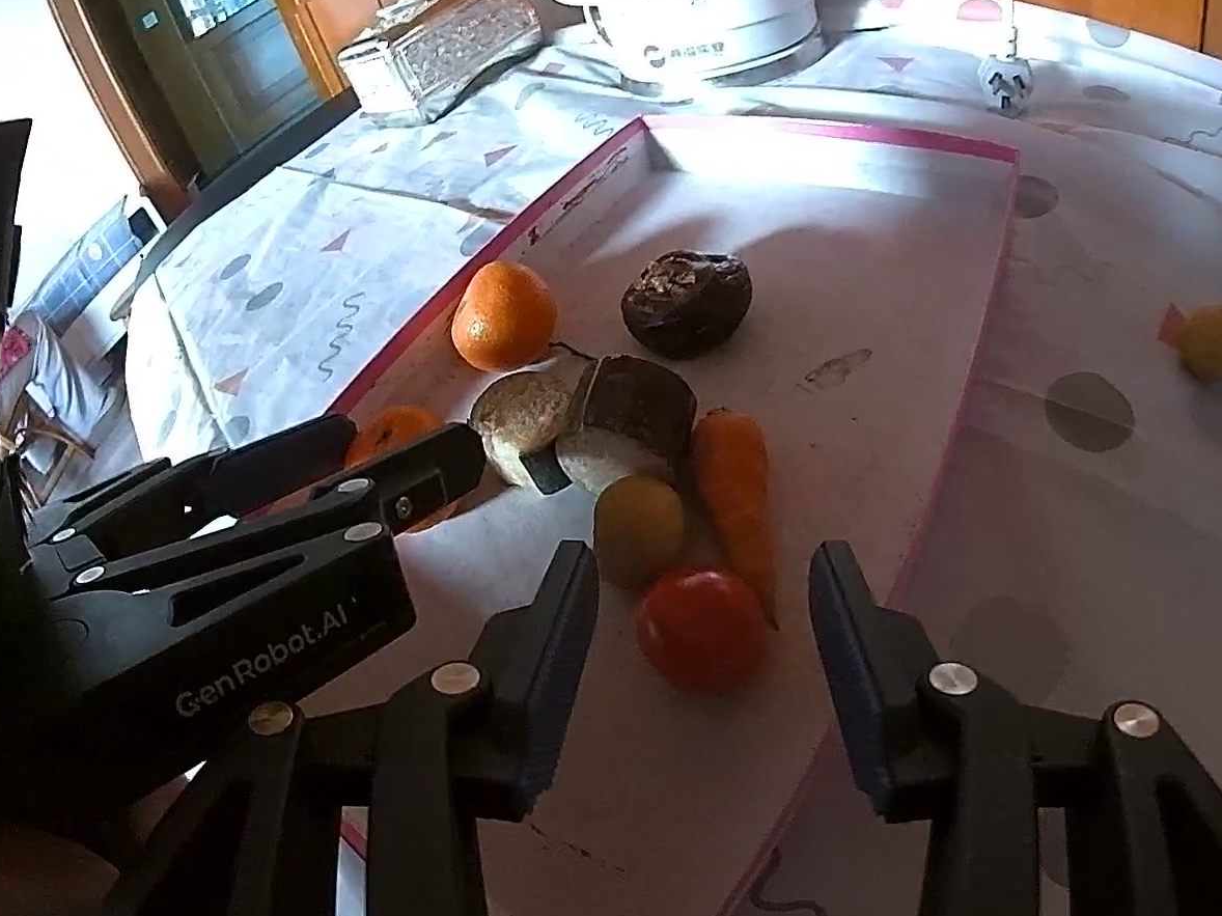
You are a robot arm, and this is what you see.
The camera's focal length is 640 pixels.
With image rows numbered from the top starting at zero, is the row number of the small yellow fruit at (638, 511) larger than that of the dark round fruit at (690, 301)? yes
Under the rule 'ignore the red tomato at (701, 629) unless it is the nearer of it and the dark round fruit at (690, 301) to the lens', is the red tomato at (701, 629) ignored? no
